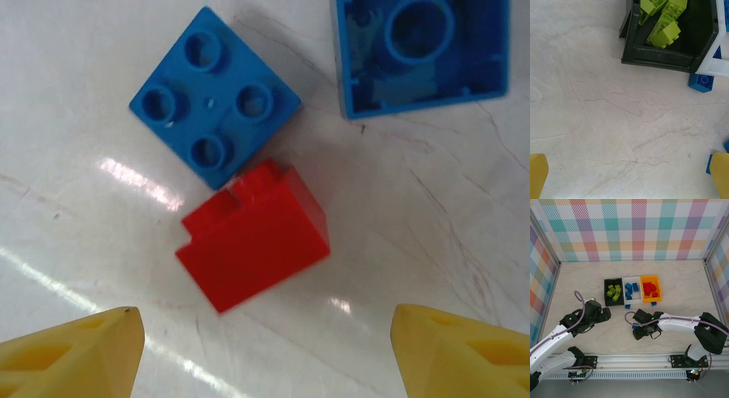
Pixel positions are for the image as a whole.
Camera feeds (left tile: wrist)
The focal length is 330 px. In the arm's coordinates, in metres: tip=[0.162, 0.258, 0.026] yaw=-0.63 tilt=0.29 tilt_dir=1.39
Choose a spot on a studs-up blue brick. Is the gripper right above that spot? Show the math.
Studs-up blue brick: at (213, 141)
Where the gripper would land: (272, 293)
Error right in the picture: about -0.011 m
Error up in the picture: about 0.051 m
Picture right, in the arm's axes = (cos(yaw), sin(yaw)) = (cos(-0.63), sin(-0.63)) = (0.808, -0.589)
Picture up, in the arm's axes = (-sin(yaw), cos(yaw)) = (0.589, 0.808)
Move = error right * picture right + error up * picture up = -0.011 * (0.808, -0.589) + 0.051 * (0.589, 0.808) = (0.021, 0.048) m
New position = tip + move = (0.162, 0.258) + (0.021, 0.048) = (0.183, 0.306) m
Length of the move = sqrt(0.021^2 + 0.048^2) = 0.052 m
Lined up (within 0.02 m)? 0.052 >= 0.02, so no
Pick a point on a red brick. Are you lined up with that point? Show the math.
Red brick: at (253, 250)
Where the gripper would land: (272, 293)
Error right in the picture: about -0.001 m
Error up in the picture: about 0.027 m
Picture right, in the arm's axes = (cos(yaw), sin(yaw)) = (cos(-0.63), sin(-0.63)) = (0.808, -0.589)
Picture up, in the arm's axes = (-sin(yaw), cos(yaw)) = (0.589, 0.808)
Move = error right * picture right + error up * picture up = -0.001 * (0.808, -0.589) + 0.027 * (0.589, 0.808) = (0.015, 0.022) m
New position = tip + move = (0.162, 0.258) + (0.015, 0.022) = (0.177, 0.280) m
Length of the move = sqrt(0.015^2 + 0.022^2) = 0.027 m
Lined up (within 0.02 m)? 0.027 >= 0.02, so no
